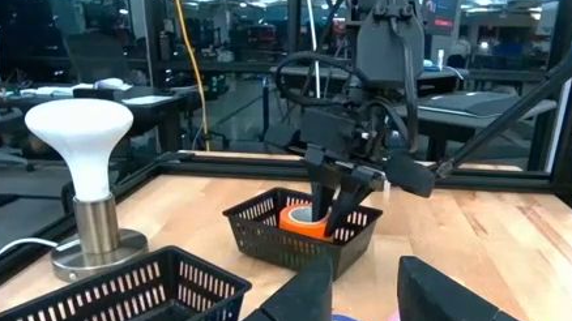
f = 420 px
### Answer false or true: in the wrist camera view, the gripper is to the left of the white lamp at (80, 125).
false

### If this image were mirrored top-to-bottom, would the white lamp then be to the right or left of the orange roll?
left

### To keep a napkin apart from the black basket at (153, 309), which side of the photo, left or right, should it be placed on?
right

### Suppose the photo fades out column by column, beginning on the right. Is the black basket at (153, 309) gone before the middle of the picture?
no

